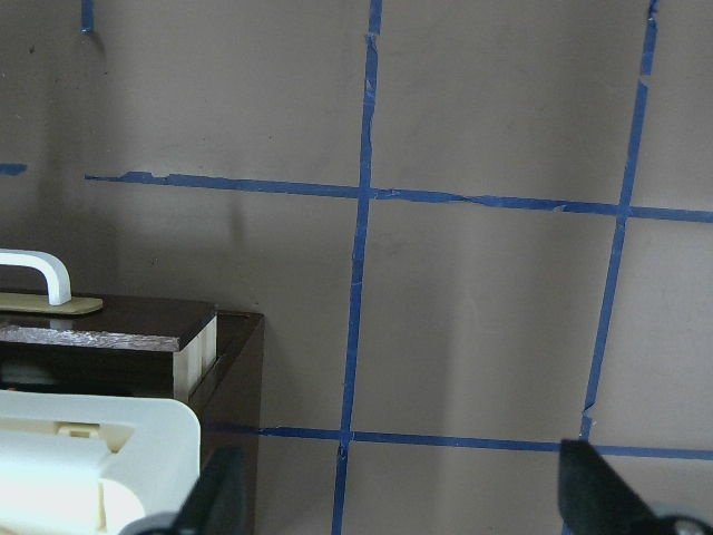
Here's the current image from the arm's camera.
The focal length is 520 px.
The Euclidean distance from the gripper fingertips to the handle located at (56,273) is 29.9 centimeters.
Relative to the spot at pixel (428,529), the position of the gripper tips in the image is higher.
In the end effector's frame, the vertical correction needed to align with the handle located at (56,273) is 3.2 centimeters up.
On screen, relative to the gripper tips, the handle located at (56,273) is higher.
